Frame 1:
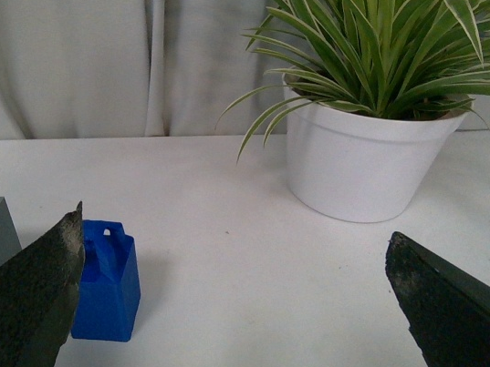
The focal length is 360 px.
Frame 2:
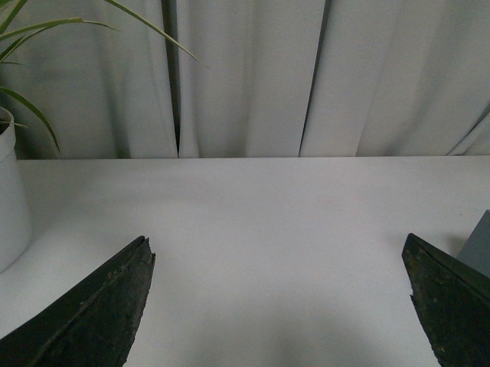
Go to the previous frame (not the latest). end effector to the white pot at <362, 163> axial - 22.7 cm
